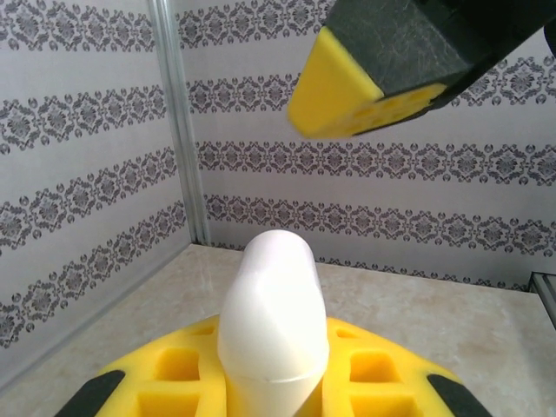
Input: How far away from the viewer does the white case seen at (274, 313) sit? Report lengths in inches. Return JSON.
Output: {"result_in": 2.3}
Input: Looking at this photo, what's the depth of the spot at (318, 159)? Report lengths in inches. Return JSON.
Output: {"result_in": 27.7}
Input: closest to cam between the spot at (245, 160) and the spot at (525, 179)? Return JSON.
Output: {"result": "spot at (525, 179)"}
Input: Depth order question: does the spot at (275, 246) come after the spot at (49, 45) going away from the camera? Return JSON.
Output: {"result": false}
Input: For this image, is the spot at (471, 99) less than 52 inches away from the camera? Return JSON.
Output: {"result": true}
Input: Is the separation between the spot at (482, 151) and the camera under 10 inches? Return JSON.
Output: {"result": false}
